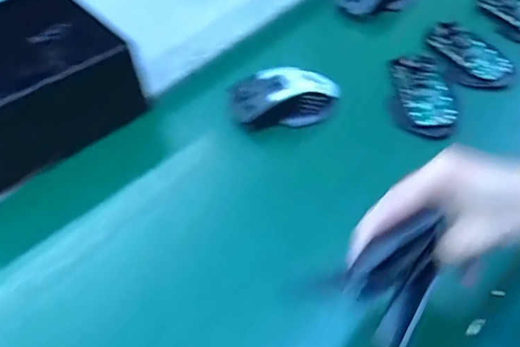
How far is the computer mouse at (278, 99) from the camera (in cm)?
54.6
